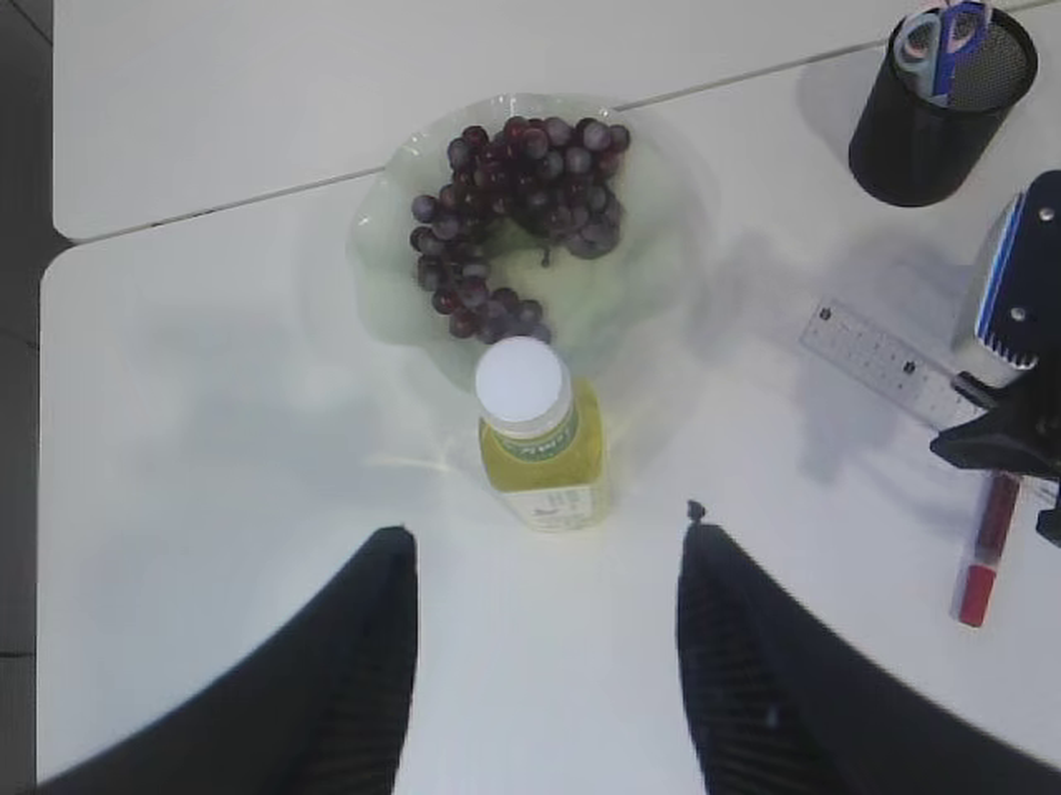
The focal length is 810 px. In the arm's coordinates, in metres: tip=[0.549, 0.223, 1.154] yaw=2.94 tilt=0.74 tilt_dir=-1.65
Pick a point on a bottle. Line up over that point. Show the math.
Bottle: pixel (539, 426)
Where the gripper would land: (609, 661)
Gap right in the image: about -0.023 m
Gap up in the image: about 0.087 m
Image right, in the arm's axes = (cos(yaw), sin(yaw)) = (cos(2.94), sin(2.94)) = (-0.980, 0.200)
Image up, in the arm's axes = (-sin(yaw), cos(yaw)) = (-0.200, -0.980)
Move = gap right * image right + gap up * image up = -0.023 * (-0.980, 0.200) + 0.087 * (-0.200, -0.980) = (0.005, -0.090) m
Goal = tip + move = (0.549, 0.223) + (0.005, -0.090) = (0.554, 0.133) m
Length of the move = sqrt(0.005^2 + (-0.090)^2) = 0.090 m
Lined up before moving (within 0.02 m)? 0.090 >= 0.02, so no
